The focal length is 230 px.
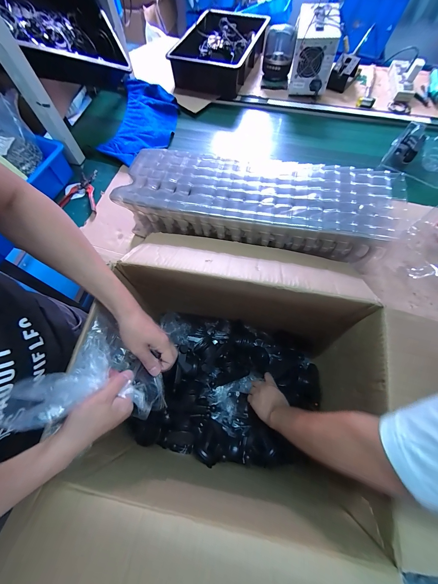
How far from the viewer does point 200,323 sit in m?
0.681

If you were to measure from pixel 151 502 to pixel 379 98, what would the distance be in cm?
115.5

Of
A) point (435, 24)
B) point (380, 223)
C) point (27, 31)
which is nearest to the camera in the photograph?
point (380, 223)

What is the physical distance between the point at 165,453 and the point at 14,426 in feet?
1.205

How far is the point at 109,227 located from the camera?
614mm

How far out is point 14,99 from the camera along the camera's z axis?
0.567 meters

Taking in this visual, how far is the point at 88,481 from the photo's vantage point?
1.039 feet

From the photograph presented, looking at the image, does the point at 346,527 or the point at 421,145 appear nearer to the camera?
the point at 346,527

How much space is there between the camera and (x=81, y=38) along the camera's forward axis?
611mm

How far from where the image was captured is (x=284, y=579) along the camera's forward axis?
250 millimetres

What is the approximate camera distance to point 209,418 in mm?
553

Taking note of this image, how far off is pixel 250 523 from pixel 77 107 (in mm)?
2350

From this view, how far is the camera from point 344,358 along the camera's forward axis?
0.439m

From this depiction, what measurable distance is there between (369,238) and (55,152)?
2.562 feet

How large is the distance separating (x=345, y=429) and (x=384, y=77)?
41.84 inches

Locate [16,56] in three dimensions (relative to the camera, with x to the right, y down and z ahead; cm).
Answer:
(-39.9, -46.2, 45.0)

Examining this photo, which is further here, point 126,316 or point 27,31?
point 27,31

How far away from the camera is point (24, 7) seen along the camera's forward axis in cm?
53.3

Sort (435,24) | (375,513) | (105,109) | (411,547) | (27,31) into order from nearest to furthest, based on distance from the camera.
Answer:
(411,547)
(375,513)
(27,31)
(105,109)
(435,24)

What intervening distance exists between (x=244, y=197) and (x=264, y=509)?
54.2 centimetres

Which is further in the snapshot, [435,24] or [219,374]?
[435,24]

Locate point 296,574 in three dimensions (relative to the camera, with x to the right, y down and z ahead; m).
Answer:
(0.086, 0.312, 0.253)

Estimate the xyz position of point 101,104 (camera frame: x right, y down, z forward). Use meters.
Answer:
(-0.412, -0.660, 0.806)
